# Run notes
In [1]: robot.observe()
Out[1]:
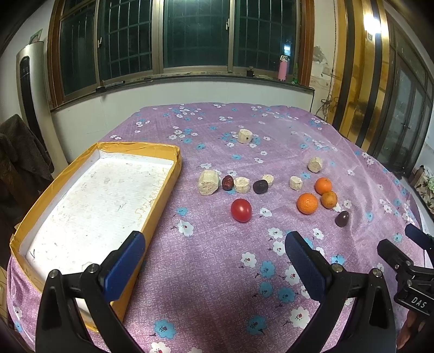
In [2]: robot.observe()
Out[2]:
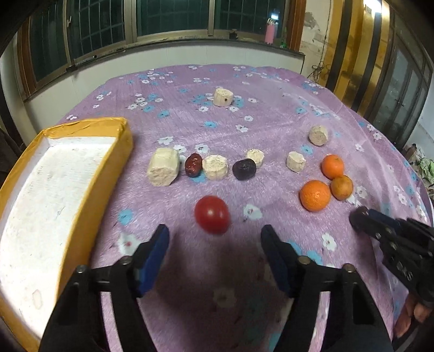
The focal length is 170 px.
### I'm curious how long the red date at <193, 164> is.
around 0.028 meters

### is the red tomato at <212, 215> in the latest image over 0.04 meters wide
nope

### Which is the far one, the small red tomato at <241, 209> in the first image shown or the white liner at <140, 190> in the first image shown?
The white liner, it's more distant.

